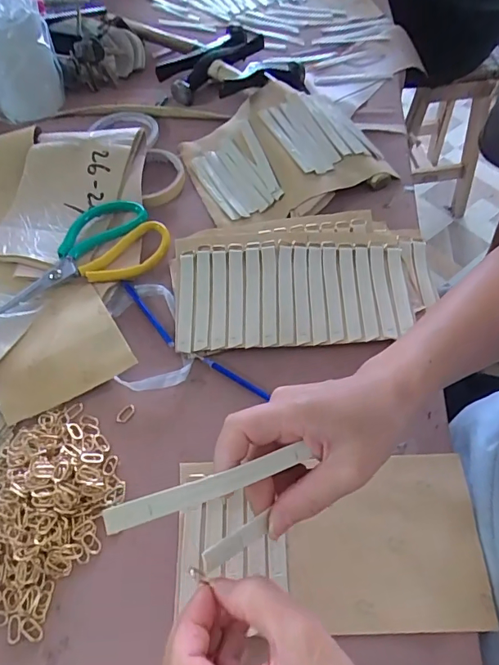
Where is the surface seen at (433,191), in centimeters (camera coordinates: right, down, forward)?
(55.8, -42.7, 139.5)

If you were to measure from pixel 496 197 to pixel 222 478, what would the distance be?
1.433 metres

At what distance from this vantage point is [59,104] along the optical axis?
0.633 metres

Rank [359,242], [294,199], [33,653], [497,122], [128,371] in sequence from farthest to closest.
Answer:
[497,122]
[294,199]
[359,242]
[128,371]
[33,653]

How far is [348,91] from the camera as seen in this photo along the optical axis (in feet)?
2.040

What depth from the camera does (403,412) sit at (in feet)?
0.912

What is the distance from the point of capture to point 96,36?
0.643 m

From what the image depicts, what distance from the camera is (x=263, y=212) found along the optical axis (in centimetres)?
51.2

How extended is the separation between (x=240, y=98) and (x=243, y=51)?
0.368 feet

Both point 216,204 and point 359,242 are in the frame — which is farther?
point 216,204

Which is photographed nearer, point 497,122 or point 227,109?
point 227,109

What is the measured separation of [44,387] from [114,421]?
2.80 inches

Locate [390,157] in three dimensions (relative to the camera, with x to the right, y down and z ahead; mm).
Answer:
(166, -206, 540)

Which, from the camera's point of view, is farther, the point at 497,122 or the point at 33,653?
the point at 497,122

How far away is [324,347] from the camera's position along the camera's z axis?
416mm

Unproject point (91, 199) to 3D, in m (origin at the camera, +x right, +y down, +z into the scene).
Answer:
(-0.179, -0.151, 0.520)

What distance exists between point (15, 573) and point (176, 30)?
0.747m

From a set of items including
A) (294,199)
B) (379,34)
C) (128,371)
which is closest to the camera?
(128,371)

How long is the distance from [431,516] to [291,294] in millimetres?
219

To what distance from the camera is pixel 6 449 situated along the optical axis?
38.1 centimetres

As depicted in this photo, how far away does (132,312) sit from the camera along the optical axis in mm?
451

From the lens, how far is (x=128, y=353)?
0.414 meters

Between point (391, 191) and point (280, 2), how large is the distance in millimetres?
461
